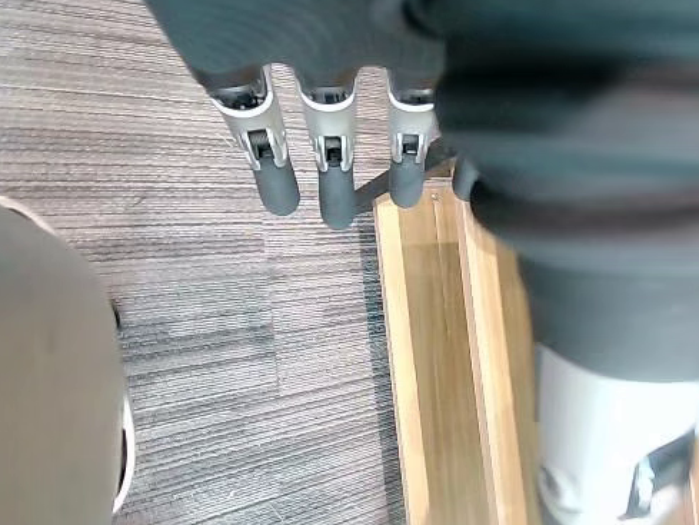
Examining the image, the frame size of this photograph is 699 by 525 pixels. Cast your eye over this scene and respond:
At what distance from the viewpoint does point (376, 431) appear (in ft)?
2.000

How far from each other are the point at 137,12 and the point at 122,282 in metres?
0.317

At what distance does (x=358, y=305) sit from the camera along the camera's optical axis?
2.006ft

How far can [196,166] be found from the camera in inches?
21.09

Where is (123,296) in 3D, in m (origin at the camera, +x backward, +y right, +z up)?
(-0.494, -0.254, -0.039)

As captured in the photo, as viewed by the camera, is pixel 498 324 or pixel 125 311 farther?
pixel 125 311

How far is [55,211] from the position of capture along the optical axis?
0.475 m

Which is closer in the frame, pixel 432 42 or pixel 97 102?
pixel 432 42

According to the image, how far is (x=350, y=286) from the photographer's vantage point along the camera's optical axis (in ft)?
1.998

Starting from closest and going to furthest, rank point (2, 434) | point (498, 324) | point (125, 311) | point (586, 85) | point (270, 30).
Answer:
point (586, 85)
point (270, 30)
point (2, 434)
point (498, 324)
point (125, 311)

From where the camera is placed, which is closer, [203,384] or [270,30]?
[270,30]

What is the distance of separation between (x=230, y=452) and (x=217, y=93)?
20.18 inches

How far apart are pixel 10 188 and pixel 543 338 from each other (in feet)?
1.833

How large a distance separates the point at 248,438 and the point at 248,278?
0.659 feet

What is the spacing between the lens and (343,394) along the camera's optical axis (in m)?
0.594

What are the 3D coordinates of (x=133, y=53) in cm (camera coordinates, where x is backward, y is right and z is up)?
(-51.7, -25.0, 24.3)

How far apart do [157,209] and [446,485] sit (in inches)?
19.12

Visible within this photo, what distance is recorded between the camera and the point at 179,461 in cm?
50.5

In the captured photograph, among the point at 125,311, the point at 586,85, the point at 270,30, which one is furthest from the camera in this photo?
the point at 125,311

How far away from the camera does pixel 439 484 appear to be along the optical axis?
0.524m

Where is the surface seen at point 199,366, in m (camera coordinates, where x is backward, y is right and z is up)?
(-0.521, -0.179, -0.125)

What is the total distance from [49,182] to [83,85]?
0.116 metres

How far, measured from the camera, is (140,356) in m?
0.496
